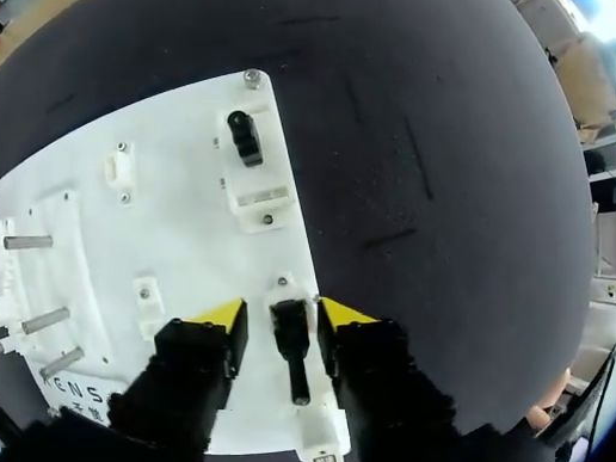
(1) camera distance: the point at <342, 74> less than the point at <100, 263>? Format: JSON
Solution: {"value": false}
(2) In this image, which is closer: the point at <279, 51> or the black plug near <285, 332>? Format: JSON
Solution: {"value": "black plug near <285, 332>"}
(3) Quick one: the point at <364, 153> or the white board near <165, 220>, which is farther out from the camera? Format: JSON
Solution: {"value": "point at <364, 153>"}
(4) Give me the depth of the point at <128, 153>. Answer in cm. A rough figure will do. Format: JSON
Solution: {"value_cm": 12}
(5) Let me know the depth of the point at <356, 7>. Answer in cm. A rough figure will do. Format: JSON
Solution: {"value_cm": 14}
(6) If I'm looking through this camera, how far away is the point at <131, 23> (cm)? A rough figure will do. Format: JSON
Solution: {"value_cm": 12}
